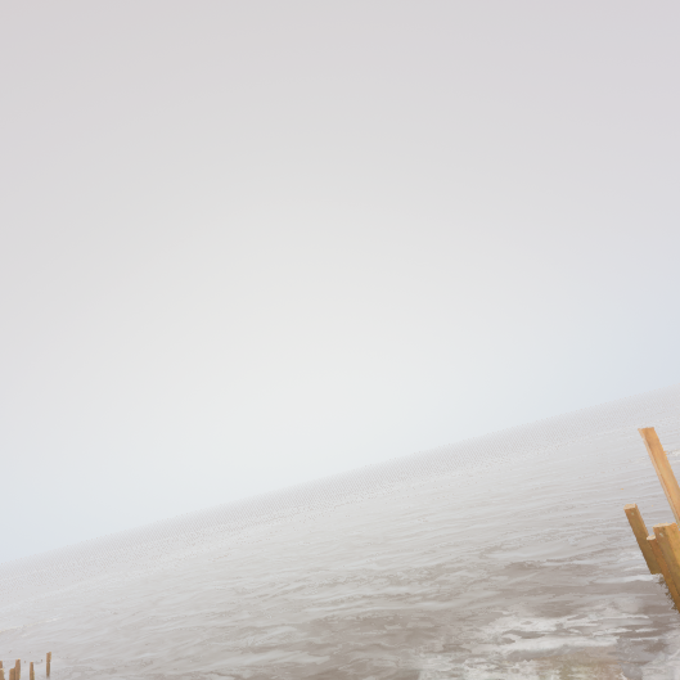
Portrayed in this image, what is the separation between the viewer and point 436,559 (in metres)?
26.6

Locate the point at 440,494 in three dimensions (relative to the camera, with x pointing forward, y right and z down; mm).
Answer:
(61671, 14968, 24035)

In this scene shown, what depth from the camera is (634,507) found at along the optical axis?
49.0 ft

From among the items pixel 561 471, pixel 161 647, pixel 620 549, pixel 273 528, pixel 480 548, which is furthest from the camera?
pixel 273 528

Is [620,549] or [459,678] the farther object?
[620,549]

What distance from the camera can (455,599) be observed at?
62.4 ft

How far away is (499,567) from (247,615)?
15.5m

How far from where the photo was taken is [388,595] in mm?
21803

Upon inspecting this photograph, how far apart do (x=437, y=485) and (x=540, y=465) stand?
1900cm

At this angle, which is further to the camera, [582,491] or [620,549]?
[582,491]

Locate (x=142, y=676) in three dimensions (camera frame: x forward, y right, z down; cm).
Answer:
(1858, -979, 1680)

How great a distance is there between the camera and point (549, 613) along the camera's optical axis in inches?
609

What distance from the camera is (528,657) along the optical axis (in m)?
12.8

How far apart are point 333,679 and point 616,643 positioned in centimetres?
940

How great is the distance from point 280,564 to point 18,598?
213 feet

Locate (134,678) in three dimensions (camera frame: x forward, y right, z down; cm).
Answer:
(1865, -1023, 1696)

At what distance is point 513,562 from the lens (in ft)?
73.5

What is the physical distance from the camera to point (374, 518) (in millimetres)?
53347

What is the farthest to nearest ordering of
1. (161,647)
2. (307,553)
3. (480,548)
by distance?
(307,553) > (480,548) > (161,647)

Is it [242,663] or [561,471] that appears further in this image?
[561,471]

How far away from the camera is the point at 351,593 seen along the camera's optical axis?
23.8 meters

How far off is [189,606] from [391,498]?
49917 mm

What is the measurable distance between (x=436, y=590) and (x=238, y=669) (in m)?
10.4
